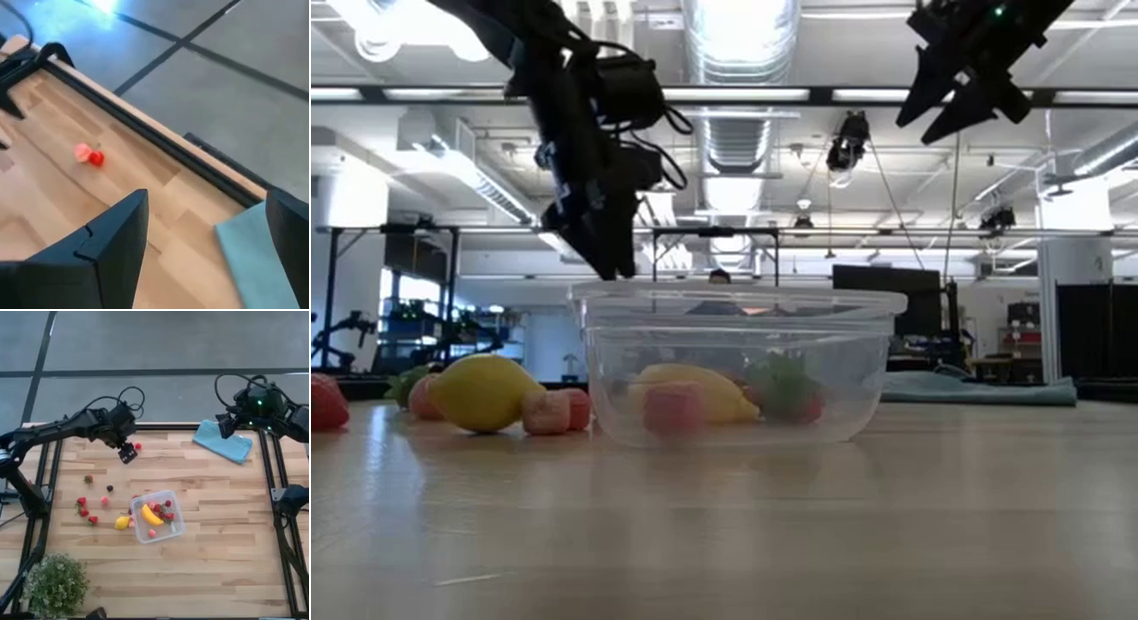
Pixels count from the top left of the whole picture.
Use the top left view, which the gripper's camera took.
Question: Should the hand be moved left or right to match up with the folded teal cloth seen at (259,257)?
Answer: right

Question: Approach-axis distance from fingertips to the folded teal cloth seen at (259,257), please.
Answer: about 0.196 m

